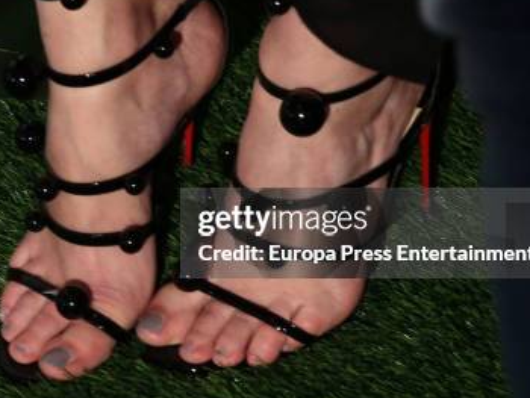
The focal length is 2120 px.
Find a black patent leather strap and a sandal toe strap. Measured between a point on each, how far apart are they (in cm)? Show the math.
Black patent leather strap: pixel (135, 56), depth ≈ 117.1 cm
Sandal toe strap: pixel (249, 309), depth ≈ 120.4 cm
Gap in the image plane ≈ 15.7 cm
Depth gap = 120.4 − 117.1 = 3.3 cm
Distance = √(gap in the image plane² + depth gap²) = √(15.7² + 3.3²) = 16.0 cm
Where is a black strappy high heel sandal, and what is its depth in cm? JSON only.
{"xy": [132, 180], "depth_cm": 119.4}
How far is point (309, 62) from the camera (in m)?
1.13
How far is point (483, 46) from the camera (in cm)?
77.7
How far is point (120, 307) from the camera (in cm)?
120.5
